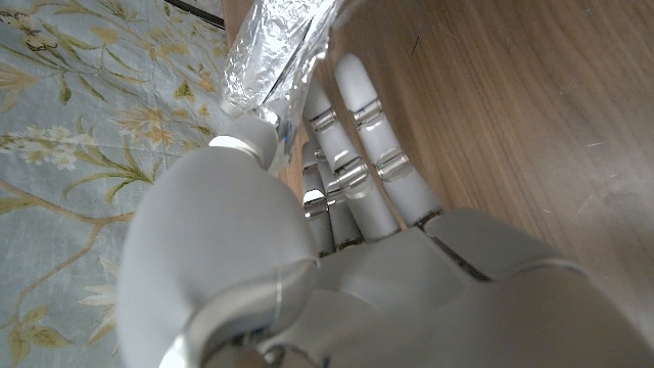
- Is the spot at (x=516, y=102) more remote from the camera than the spot at (x=202, y=18)?
Options: No | Yes
- No
- The spot at (x=94, y=263) and the spot at (x=523, y=191): distance?
Options: 0.532 m | 1.606 m | 0.769 m | 1.111 m
- 0.532 m
- Find the distance between the spot at (x=571, y=220) and the camera.
Options: 0.287 m | 0.192 m
- 0.192 m
- Need to know the nearer one: the spot at (x=94, y=263) or the spot at (x=181, y=44).
Options: the spot at (x=94, y=263) | the spot at (x=181, y=44)
- the spot at (x=94, y=263)
